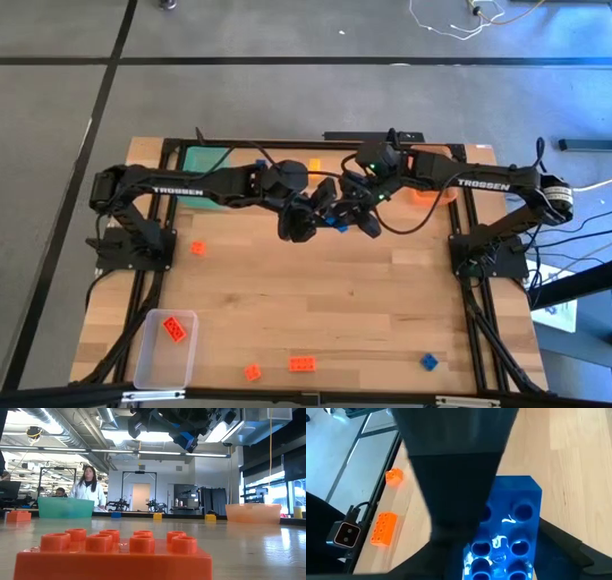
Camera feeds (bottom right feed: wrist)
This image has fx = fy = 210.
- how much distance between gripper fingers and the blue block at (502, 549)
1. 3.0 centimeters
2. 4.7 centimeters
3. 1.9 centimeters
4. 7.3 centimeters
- 3
